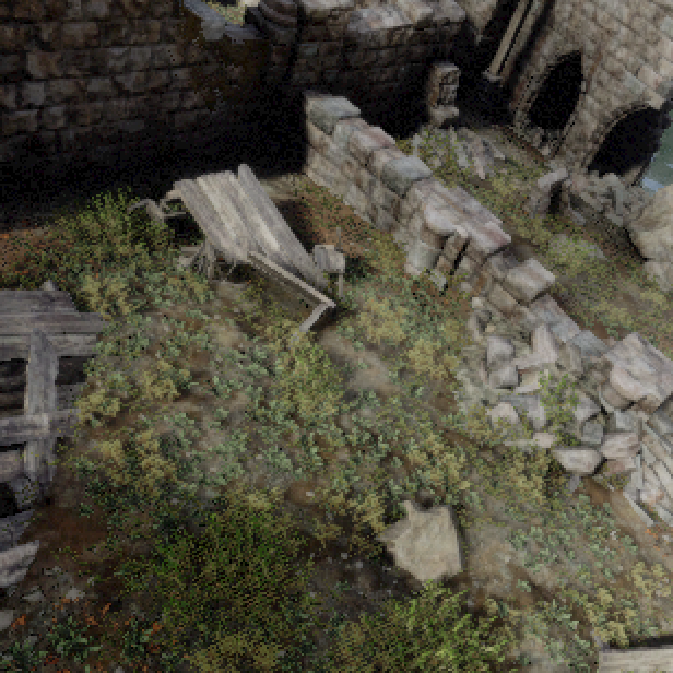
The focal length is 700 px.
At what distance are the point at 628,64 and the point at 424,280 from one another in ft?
35.3

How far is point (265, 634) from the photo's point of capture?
801 centimetres

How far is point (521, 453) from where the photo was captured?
10779 millimetres

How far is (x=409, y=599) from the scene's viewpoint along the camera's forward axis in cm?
872

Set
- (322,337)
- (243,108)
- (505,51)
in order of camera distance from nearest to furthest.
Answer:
(322,337), (243,108), (505,51)

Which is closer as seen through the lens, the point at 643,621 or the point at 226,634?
the point at 226,634

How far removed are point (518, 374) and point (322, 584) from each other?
208 inches

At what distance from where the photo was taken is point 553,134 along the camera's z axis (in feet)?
80.5

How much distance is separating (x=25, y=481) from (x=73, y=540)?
97 cm

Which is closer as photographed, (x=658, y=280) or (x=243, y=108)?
(x=243, y=108)

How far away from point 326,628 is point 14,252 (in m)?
7.87

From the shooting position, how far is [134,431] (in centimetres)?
975

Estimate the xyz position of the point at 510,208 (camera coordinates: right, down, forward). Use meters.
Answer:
(4.47, -3.21, 17.46)

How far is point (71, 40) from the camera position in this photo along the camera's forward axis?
38.8 feet

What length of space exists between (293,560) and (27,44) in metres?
8.78

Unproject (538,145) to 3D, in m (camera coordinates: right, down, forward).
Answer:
(6.96, -6.45, 23.40)

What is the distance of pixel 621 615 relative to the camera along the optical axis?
9201 millimetres

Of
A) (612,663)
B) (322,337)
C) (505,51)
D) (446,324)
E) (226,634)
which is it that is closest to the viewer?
(226,634)

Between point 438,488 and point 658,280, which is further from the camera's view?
point 658,280

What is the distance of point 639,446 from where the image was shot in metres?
11.1

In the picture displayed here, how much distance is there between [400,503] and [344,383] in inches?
95.1

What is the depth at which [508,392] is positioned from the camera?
38.7 ft

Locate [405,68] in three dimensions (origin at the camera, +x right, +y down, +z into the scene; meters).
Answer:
(1.86, -6.84, 18.13)
